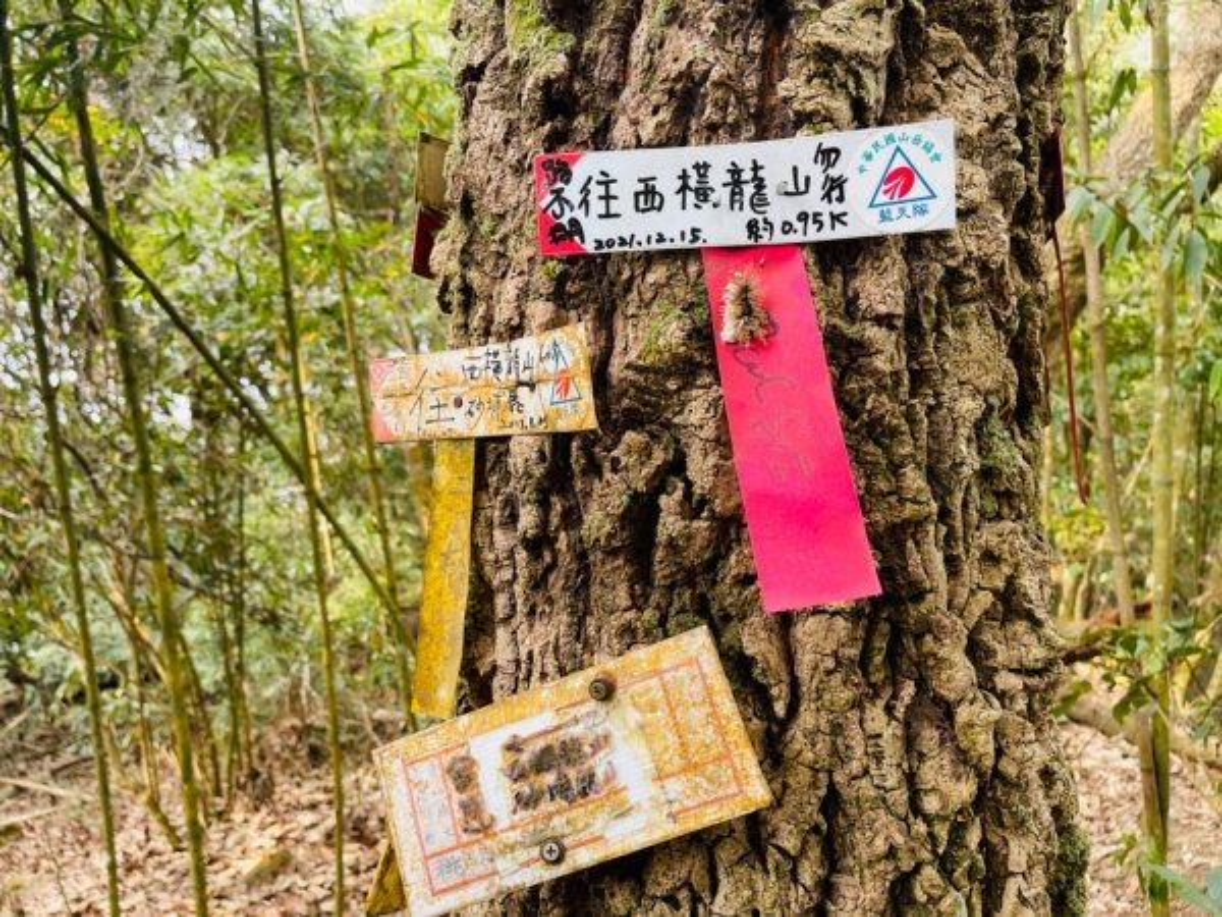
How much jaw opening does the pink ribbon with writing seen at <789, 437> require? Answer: I'd say 50 mm.
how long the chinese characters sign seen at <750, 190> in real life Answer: Best guess, 202 mm.
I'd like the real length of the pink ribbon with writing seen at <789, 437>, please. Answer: Best guess, 174 mm.
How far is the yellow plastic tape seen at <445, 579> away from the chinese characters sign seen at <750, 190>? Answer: About 264 mm.
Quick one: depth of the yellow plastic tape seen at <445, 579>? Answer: Approximately 764 mm.
